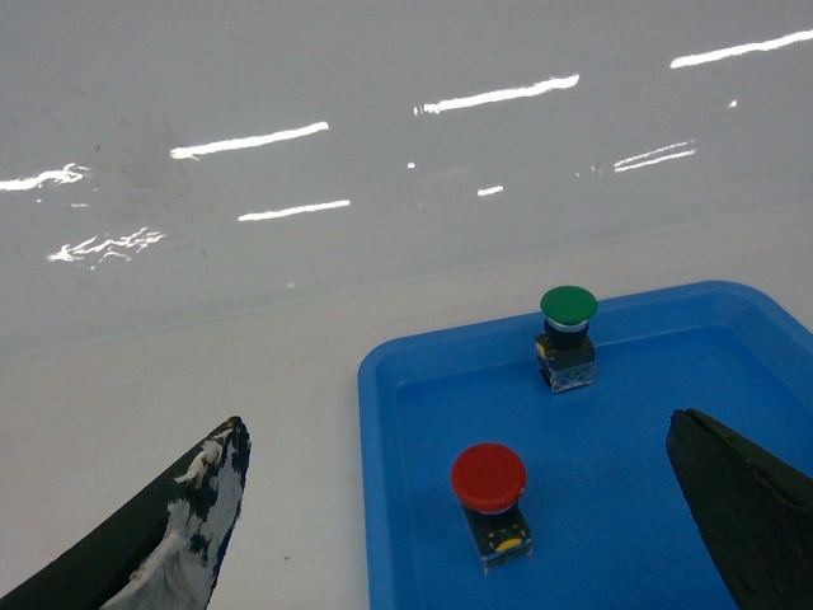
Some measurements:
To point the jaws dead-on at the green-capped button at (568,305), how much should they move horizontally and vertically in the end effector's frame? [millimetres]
100 right, 103 down

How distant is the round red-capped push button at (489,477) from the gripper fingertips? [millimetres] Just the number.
174

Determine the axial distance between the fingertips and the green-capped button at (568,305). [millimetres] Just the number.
236

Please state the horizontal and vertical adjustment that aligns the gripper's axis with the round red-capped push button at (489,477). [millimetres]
30 right, 133 down

